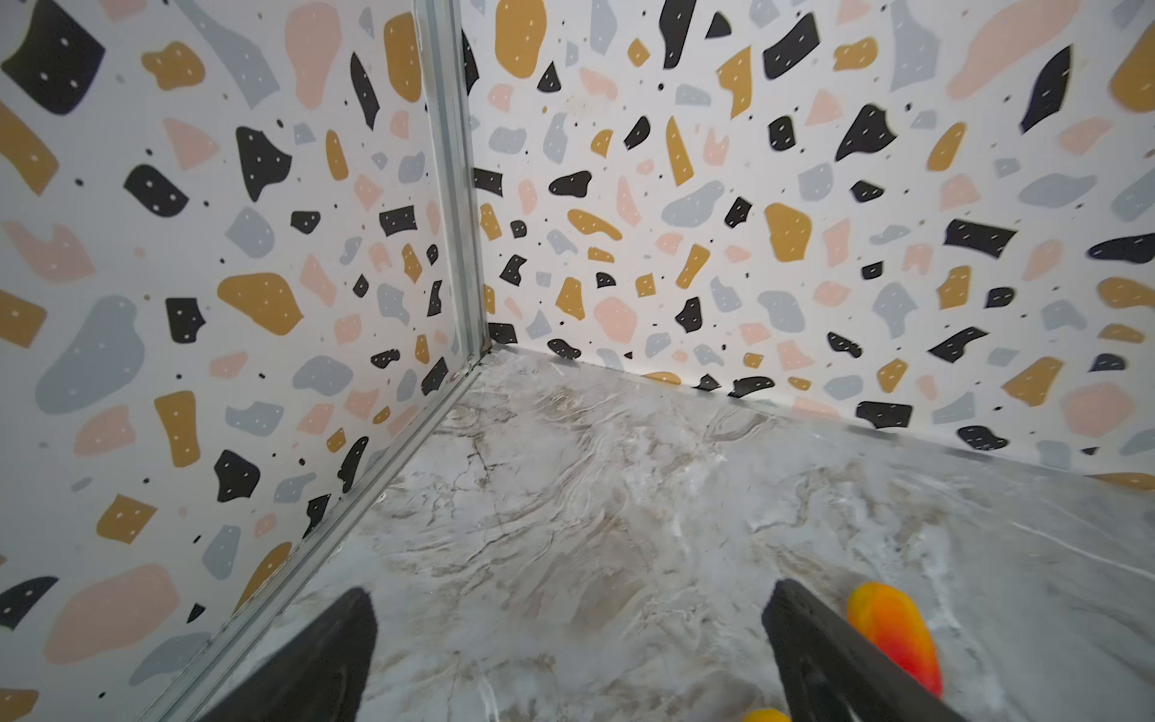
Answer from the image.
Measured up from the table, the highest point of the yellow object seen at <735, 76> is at 30.9 cm.
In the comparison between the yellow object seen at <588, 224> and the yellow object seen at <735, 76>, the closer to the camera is the yellow object seen at <735, 76>.
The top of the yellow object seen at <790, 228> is 19.9 cm above the table.
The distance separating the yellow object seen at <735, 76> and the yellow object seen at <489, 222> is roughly 29.7 cm.
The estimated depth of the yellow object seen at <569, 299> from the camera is 53.2 cm.
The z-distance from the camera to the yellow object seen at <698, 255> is 45.3 cm.
